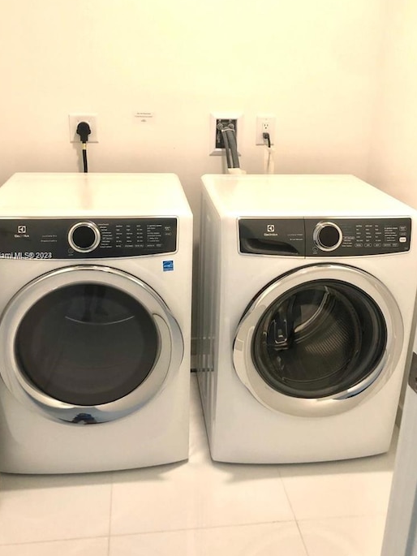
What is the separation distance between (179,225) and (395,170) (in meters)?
0.86

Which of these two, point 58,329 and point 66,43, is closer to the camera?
point 58,329

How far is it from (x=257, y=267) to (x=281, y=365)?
0.34 meters

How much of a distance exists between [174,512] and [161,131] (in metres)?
1.21

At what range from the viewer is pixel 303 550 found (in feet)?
4.99

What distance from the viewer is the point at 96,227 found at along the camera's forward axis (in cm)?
145

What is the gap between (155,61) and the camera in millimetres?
1905

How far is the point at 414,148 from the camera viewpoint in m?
1.82

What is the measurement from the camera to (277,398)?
1666mm

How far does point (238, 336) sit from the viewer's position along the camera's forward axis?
1.57 metres

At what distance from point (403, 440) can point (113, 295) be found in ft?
3.03

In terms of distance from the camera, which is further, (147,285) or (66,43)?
(66,43)

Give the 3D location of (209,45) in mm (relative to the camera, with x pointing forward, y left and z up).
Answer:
(1909, -4, 777)

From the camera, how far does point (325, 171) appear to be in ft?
6.97

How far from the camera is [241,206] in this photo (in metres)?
1.57

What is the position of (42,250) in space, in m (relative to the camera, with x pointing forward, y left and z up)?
(1.45, 0.42, 0.07)

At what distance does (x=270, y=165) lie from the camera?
2034 mm

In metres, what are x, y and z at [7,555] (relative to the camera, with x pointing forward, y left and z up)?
(1.48, 0.50, -0.70)

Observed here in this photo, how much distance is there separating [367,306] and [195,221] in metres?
0.77

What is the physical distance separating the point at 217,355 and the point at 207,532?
0.47m
